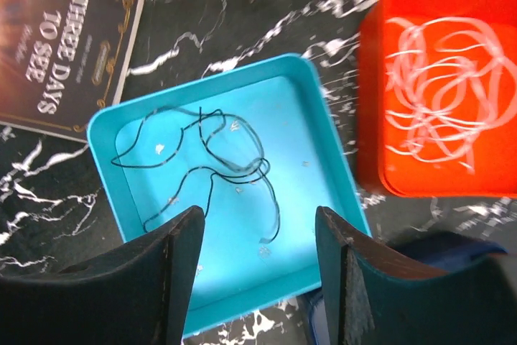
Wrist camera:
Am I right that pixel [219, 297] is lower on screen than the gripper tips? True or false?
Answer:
True.
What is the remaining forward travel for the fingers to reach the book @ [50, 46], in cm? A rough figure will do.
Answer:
18 cm.
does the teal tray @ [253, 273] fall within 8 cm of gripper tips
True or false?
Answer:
False.
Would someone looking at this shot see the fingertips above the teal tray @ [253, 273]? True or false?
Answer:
True.
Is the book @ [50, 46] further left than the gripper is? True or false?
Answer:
True.
